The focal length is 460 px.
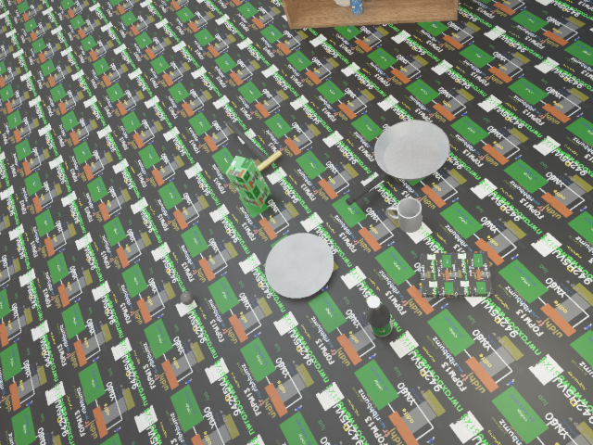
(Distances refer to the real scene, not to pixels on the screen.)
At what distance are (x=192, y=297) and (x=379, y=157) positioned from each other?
765mm

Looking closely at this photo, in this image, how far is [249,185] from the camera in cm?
147.6

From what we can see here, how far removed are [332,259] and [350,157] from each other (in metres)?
0.400

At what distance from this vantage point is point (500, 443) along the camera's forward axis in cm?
107.6

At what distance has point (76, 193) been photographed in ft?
6.075

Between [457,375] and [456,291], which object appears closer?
[457,375]

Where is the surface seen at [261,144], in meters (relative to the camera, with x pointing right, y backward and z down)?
(-0.131, -1.726, -0.296)

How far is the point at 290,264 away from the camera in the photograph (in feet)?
4.732

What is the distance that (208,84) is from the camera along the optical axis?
1.969 m

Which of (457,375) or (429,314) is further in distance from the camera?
(429,314)

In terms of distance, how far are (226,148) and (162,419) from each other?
96.9 centimetres

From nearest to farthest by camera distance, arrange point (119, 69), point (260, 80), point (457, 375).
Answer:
point (457, 375) → point (260, 80) → point (119, 69)

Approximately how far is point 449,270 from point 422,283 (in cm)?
8.4

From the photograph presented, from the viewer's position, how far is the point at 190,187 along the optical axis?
1.711 m

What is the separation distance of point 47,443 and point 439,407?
1.141 m

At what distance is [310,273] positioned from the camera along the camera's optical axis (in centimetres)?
141.0

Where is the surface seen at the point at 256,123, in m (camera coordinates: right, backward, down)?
(-0.158, -1.785, -0.386)

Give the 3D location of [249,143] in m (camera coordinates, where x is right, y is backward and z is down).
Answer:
(-0.175, -1.709, -0.297)

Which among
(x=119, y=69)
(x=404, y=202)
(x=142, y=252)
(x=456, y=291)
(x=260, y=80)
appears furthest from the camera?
(x=119, y=69)

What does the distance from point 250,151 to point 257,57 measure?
511mm

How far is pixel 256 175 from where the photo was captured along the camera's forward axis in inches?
58.79

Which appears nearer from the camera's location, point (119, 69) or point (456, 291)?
point (456, 291)

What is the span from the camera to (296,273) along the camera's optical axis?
1422mm
